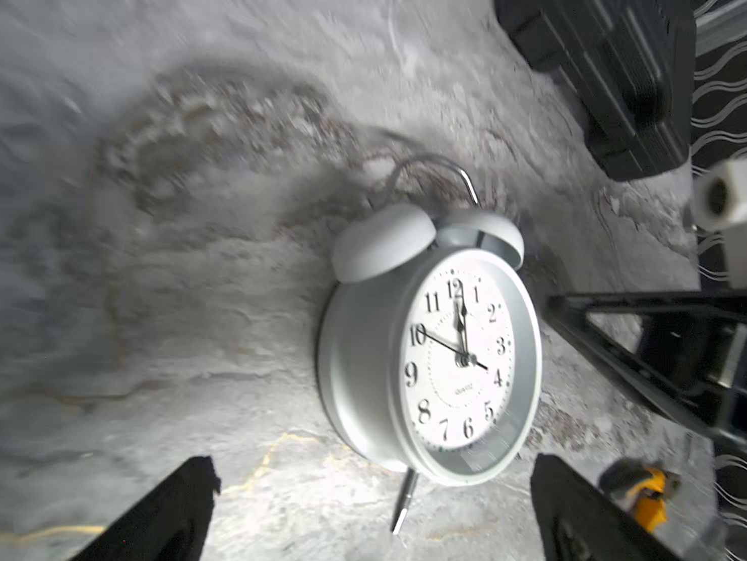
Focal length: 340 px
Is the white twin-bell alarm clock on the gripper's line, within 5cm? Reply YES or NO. YES.
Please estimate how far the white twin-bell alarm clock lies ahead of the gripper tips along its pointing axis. 6.4cm.
